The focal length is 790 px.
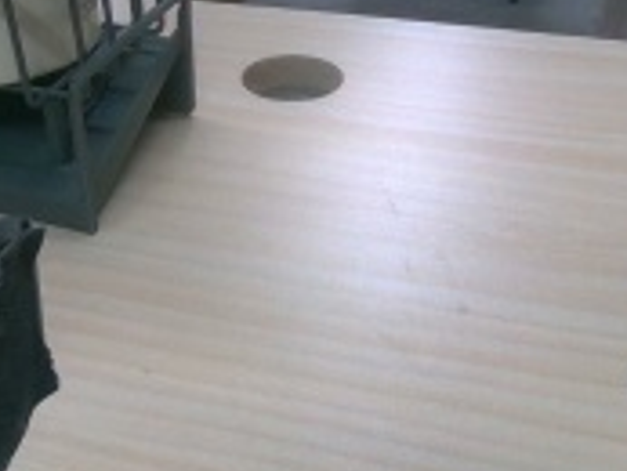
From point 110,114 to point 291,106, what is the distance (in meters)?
0.10

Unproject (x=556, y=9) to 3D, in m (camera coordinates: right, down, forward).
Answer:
(0.643, -0.604, 2.103)

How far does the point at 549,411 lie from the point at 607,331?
1.63 inches

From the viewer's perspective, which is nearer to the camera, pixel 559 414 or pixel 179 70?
pixel 559 414

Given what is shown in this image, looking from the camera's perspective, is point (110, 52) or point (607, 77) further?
point (607, 77)

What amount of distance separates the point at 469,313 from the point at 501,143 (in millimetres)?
111

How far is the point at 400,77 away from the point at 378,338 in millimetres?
182

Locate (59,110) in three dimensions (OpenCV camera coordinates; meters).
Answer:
(-0.092, -0.046, 0.280)

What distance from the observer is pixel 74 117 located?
0.877 feet

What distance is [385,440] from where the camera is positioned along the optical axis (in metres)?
0.22

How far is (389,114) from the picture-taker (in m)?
0.36

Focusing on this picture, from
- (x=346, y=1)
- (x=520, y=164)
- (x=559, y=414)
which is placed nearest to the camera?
(x=559, y=414)

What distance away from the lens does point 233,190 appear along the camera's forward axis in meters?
0.31

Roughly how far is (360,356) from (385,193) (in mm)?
88

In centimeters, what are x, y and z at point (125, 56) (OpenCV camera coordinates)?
(-7.8, -7.5, 32.1)

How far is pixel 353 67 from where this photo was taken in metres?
0.40

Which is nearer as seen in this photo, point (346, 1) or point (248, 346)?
point (248, 346)

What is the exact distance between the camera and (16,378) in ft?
0.29

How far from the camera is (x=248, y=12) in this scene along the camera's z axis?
1.495 ft

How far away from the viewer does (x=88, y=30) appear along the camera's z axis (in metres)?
0.29

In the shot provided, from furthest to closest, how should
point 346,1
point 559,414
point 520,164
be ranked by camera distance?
point 346,1, point 520,164, point 559,414

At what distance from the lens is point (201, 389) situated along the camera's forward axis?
0.23 m

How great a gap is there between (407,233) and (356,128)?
7.7 centimetres
